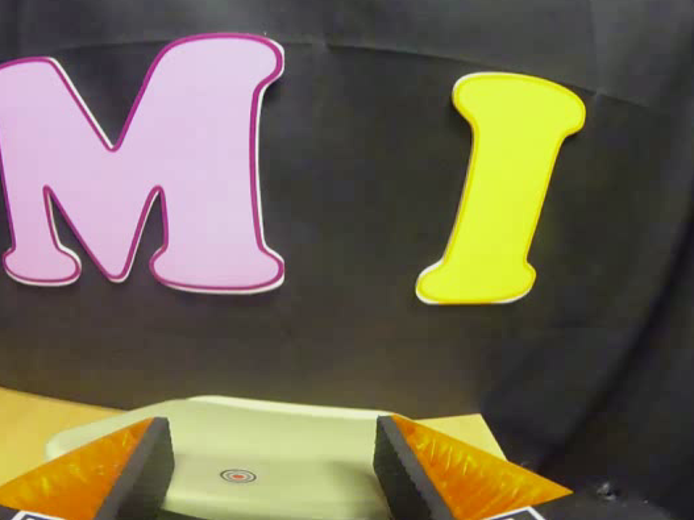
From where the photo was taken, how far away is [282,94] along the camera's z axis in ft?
1.160

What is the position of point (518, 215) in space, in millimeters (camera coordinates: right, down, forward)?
(190, -53, 438)

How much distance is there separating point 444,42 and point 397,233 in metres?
0.223

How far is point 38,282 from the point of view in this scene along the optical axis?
41.3 cm

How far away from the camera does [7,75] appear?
0.958ft

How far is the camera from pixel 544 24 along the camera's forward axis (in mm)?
342

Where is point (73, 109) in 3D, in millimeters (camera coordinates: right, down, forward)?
(-261, -168, 326)

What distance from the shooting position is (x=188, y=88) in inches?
13.26

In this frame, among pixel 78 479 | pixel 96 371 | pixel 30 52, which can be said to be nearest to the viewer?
pixel 78 479

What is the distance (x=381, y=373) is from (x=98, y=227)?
400 millimetres

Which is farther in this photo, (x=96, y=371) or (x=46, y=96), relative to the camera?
(x=96, y=371)

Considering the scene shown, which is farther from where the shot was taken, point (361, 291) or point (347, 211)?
point (361, 291)

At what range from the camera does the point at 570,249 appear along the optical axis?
1.541 ft

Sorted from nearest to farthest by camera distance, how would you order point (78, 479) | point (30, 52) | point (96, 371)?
point (78, 479), point (30, 52), point (96, 371)

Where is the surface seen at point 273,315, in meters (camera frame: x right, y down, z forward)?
(-0.082, 0.071, 0.471)

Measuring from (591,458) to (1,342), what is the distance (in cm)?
99.2

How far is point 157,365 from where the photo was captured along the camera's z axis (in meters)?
0.500

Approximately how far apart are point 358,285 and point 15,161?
411mm

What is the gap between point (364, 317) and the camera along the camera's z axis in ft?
1.596

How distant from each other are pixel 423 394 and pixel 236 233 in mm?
369

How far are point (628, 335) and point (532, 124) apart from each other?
420 mm

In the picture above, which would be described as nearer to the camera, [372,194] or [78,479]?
[78,479]

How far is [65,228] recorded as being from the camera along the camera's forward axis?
384 millimetres
